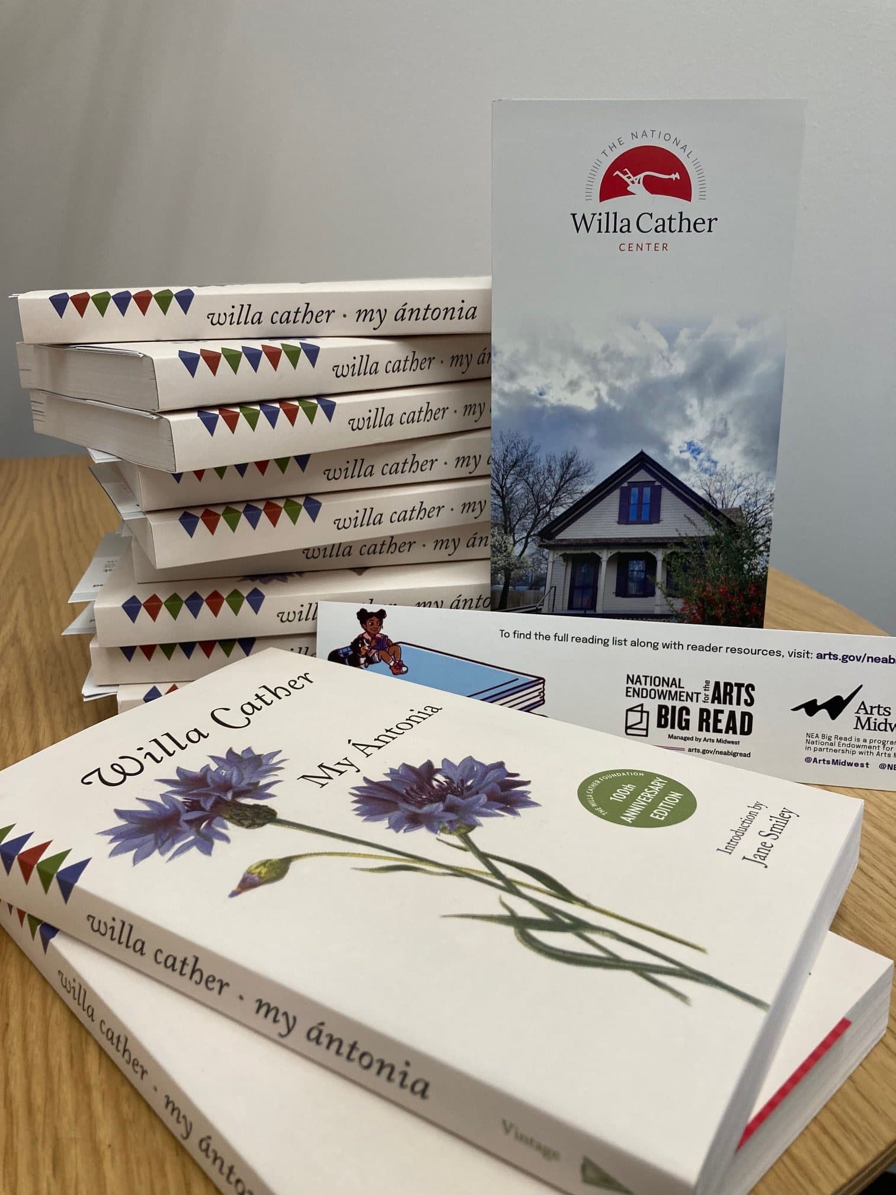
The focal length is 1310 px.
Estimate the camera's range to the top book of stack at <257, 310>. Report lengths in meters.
0.390
